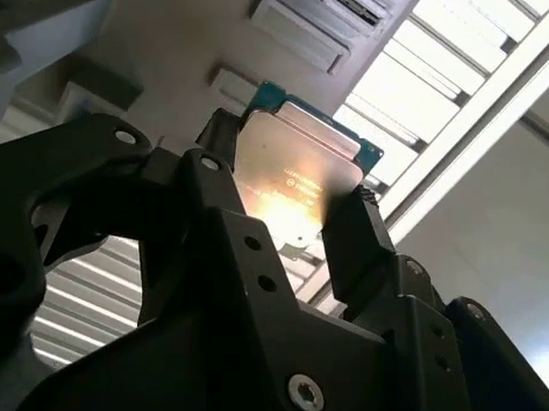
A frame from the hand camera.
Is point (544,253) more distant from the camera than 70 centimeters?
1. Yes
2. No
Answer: 1.
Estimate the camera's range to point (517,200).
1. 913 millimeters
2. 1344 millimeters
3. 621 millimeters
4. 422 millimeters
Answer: 2.
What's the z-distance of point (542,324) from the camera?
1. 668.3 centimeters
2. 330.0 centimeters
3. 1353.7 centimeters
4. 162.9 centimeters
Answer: 4.
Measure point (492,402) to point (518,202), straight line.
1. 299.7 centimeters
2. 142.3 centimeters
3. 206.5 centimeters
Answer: 2.
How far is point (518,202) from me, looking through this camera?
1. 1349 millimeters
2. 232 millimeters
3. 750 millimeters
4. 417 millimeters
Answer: 1.
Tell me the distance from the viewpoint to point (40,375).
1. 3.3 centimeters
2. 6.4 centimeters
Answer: 2.
